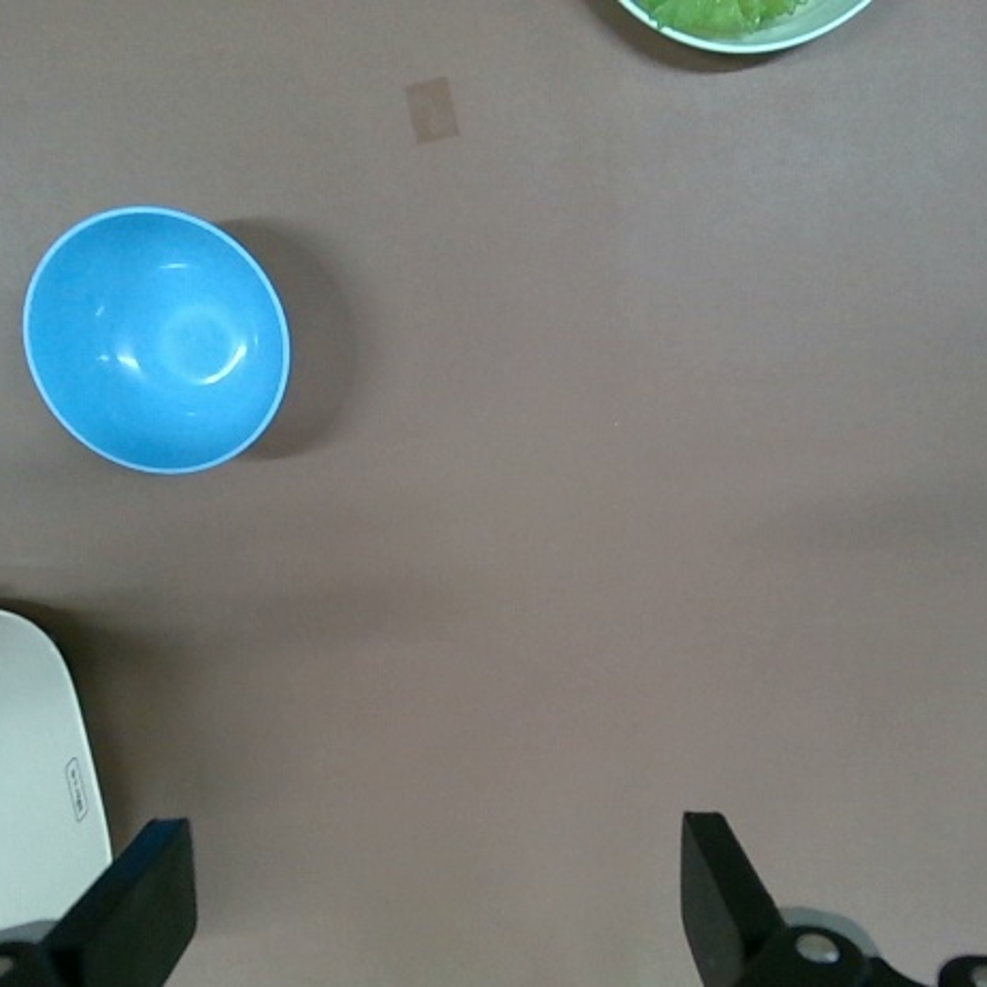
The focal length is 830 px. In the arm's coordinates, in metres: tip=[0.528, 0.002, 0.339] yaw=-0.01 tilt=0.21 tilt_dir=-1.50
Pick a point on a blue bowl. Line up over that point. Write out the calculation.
Blue bowl: pixel (154, 320)
Spot straight below the gripper: (465, 456)
Offset right in the picture ~ -0.171 m
Offset up in the picture ~ 0.084 m
Picture right, in the arm's axes = (cos(yaw), sin(yaw)) = (cos(-0.01), sin(-0.01)) = (1.000, -0.010)
Picture up, in the arm's axes = (-sin(yaw), cos(yaw)) = (0.010, 1.000)
Move = offset right * picture right + offset up * picture up = -0.171 * (1.000, -0.010) + 0.084 * (0.010, 1.000) = (-0.170, 0.086) m
New position = tip + move = (0.528, 0.002) + (-0.170, 0.086) = (0.358, 0.088) m
Distance to move = sqrt((-0.170)**2 + 0.086**2) = 0.191 m
Lined up before the move (within 0.02 m)? 0.191 >= 0.02, so no
